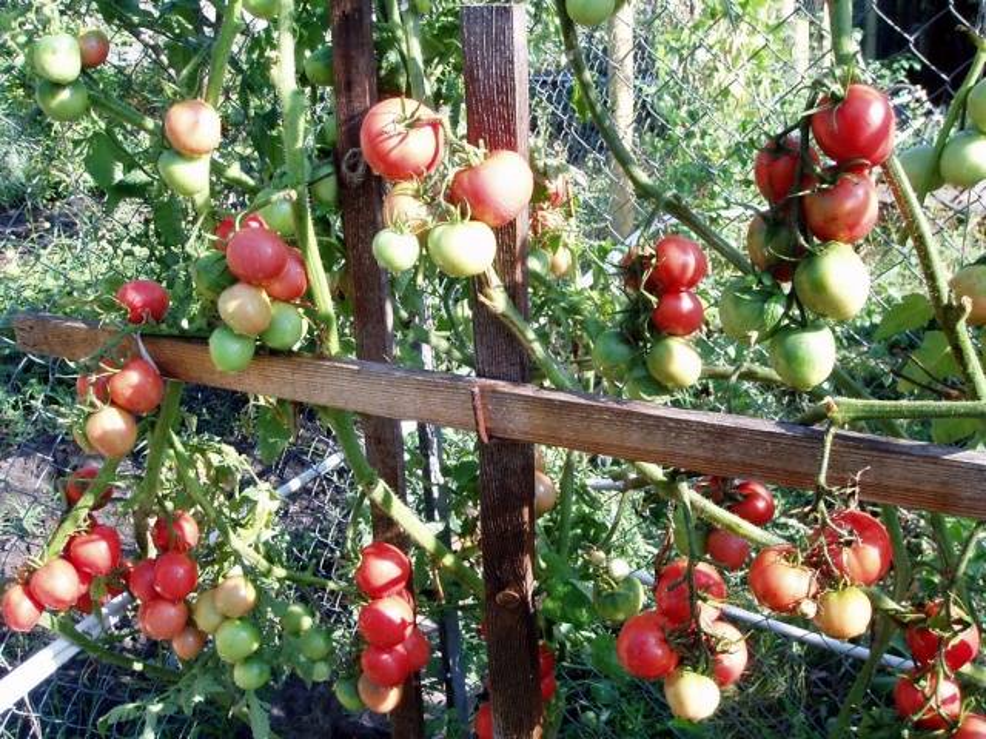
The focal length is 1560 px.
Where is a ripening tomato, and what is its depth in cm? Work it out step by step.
Pixel: (401, 139)
Edges: (365, 116), (439, 162)
Size in pixels = √((439 - 365)² + (162 - 116)²) = 87 px
True size ≈ 7.6 cm
Distance = focal length × true size / size in pixels = 1560 × 7.6 / 87 = 136.3 cm
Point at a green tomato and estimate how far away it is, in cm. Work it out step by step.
Pixel: (832, 282)
Edges: (825, 245), (841, 319)
Size in pixels = √((841 - 825)² + (319 - 245)²) = 76 px
True size ≈ 5.9 cm
Distance = focal length × true size / size in pixels = 1560 × 5.9 / 76 = 121.1 cm
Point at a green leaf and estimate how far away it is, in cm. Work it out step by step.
Pixel: (905, 316)
Edges: (874, 336), (929, 302)
Size in pixels = √((929 - 874)² + (336 - 302)²) = 65 px
True size ≈ 6.0 cm
Distance = focal length × true size / size in pixels = 1560 × 6.0 / 65 = 144.0 cm
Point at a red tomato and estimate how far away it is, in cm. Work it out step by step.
Pixel: (855, 127)
Edges: (812, 130), (892, 123)
Size in pixels = √((892 - 812)² + (130 - 123)²) = 80 px
True size ≈ 6.1 cm
Distance = focal length × true size / size in pixels = 1560 × 6.1 / 80 = 119.0 cm
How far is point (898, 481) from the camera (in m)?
1.279
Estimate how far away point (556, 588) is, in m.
1.622
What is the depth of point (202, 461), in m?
1.858
